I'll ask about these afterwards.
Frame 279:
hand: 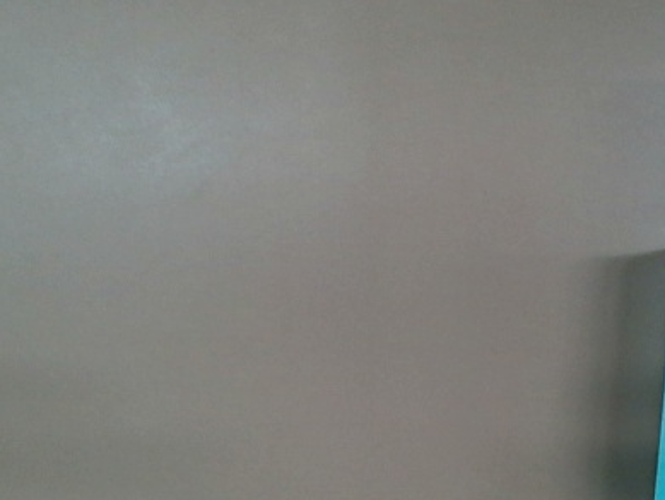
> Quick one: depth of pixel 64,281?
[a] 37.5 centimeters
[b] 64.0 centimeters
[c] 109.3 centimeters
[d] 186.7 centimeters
b
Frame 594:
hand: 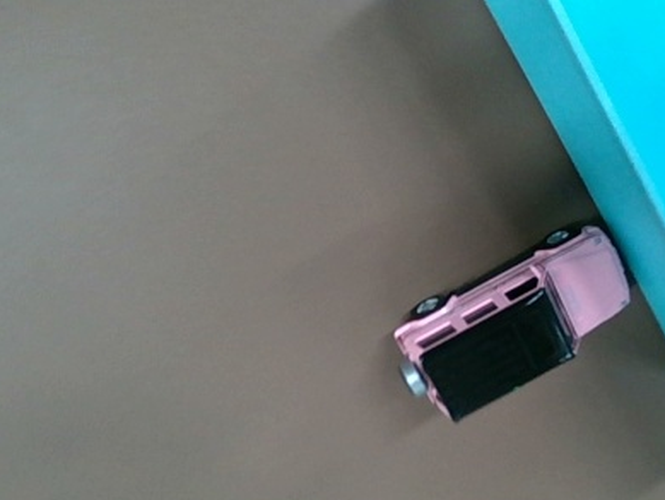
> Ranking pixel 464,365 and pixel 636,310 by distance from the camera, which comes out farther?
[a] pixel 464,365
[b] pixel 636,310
b
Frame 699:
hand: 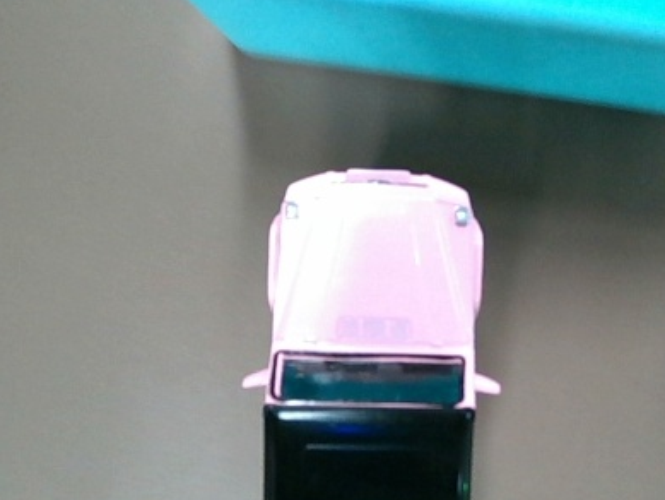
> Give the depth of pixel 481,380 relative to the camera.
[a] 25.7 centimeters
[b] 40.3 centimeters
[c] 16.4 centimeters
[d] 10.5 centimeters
a
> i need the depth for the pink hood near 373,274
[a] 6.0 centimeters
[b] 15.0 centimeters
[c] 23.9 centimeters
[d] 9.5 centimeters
b
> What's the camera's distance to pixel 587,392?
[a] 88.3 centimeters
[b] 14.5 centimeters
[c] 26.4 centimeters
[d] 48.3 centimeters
c
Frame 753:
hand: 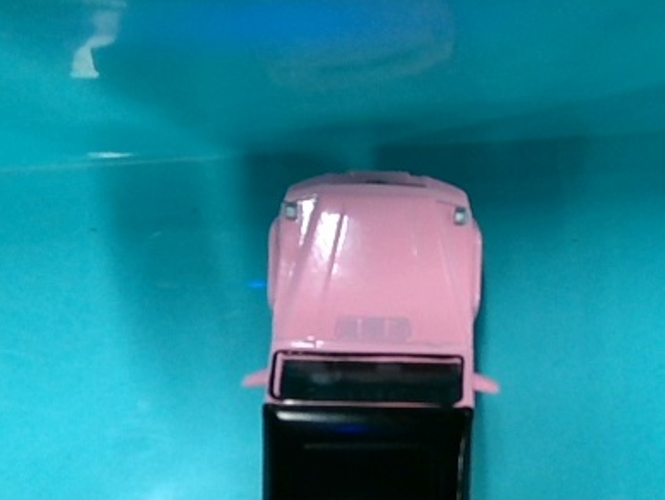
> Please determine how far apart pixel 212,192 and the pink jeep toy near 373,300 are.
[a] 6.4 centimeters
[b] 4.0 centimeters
a
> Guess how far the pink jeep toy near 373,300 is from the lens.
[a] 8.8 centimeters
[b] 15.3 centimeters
b
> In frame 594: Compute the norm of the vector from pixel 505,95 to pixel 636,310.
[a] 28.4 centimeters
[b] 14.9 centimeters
b
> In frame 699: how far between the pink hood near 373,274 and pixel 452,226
2.2 centimeters.
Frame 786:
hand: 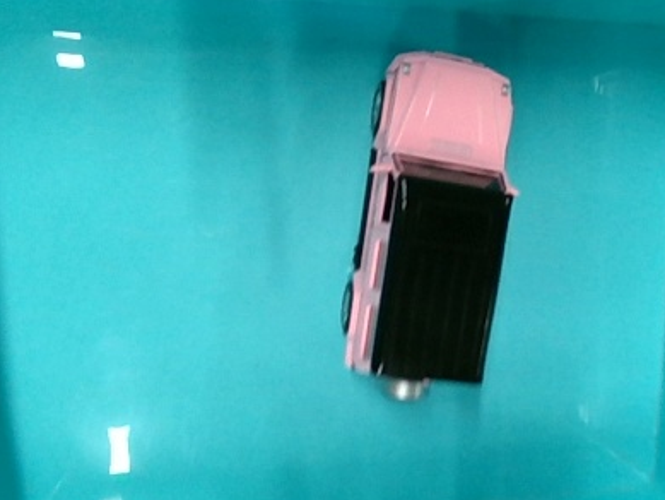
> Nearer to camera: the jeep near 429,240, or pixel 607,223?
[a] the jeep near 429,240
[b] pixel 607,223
a
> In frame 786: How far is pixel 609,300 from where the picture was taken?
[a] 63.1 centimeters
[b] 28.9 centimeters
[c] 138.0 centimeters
b
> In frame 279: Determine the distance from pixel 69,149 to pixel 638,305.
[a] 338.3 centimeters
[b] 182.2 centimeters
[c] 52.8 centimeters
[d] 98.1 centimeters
c
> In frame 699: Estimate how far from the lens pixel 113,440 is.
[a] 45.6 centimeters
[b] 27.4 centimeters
b
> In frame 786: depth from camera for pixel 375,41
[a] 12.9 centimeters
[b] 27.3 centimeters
b
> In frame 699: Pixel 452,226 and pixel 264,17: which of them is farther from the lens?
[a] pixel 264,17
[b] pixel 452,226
a
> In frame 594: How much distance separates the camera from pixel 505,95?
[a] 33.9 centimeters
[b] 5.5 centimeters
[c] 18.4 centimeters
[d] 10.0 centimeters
a
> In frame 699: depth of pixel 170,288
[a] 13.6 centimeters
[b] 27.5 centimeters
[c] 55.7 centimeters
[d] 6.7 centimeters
b
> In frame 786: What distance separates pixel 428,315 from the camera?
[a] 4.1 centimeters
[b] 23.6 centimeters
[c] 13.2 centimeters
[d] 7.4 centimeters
b
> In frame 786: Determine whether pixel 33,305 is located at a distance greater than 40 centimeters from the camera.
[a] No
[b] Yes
a
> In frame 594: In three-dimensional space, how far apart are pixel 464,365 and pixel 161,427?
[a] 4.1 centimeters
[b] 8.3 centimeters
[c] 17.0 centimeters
c
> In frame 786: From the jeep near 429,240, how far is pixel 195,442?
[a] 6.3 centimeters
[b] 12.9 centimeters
b
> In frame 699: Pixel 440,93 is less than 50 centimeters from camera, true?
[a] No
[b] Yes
b
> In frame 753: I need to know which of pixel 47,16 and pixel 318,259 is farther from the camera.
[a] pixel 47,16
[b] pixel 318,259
b
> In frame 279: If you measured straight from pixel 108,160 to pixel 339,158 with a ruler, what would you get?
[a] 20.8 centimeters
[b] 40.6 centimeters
a
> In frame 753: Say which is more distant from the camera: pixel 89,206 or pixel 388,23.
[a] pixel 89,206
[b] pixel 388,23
a
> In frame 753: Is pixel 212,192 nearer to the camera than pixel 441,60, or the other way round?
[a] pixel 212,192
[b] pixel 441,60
b
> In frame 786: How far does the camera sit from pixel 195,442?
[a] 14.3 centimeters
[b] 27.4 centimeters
b
